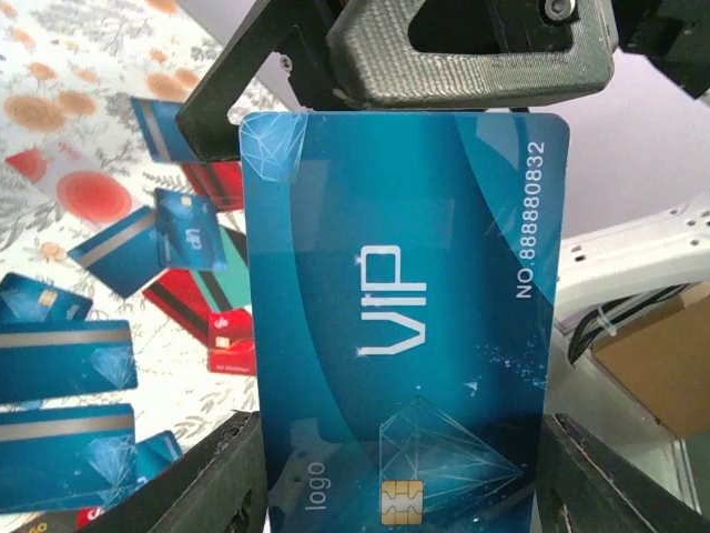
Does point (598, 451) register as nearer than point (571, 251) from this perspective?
Yes

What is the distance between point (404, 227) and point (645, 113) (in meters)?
0.629

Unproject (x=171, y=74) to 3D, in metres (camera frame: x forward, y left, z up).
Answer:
(0.555, 0.205, 0.215)

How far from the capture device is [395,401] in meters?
0.089

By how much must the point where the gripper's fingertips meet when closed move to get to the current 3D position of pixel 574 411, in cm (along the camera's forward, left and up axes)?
(54.4, -29.3, -16.6)

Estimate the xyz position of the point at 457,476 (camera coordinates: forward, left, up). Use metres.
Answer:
(0.092, -0.020, -0.041)

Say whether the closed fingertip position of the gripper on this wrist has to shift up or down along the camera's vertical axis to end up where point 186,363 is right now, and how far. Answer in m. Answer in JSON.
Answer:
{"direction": "down", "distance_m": 0.039}

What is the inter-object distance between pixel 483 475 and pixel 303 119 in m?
0.074

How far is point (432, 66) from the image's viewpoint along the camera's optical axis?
0.322 feet

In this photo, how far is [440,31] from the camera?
0.137 meters

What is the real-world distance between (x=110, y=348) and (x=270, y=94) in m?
0.424

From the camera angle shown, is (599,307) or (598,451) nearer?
(598,451)

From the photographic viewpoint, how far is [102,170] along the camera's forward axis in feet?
1.406

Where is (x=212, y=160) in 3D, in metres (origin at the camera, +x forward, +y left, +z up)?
(0.143, 0.041, 0.031)

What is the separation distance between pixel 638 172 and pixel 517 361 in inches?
25.19

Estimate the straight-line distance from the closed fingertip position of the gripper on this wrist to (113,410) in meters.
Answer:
0.290

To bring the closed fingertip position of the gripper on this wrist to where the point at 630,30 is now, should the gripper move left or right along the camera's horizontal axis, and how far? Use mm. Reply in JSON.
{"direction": "right", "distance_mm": 112}

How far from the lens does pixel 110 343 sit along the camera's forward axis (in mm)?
349

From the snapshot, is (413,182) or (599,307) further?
(599,307)

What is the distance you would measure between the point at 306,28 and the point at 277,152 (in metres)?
0.107

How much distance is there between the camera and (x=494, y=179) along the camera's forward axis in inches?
3.07

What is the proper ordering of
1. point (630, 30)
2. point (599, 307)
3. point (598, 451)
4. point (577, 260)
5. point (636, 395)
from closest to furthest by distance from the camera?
1. point (598, 451)
2. point (630, 30)
3. point (577, 260)
4. point (599, 307)
5. point (636, 395)

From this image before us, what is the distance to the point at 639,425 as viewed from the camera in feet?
2.368

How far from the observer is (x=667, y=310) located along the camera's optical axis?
673 mm

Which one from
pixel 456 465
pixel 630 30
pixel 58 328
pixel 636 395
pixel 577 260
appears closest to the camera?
pixel 456 465

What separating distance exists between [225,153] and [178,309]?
27.9 centimetres

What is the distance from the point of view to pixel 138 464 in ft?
1.032
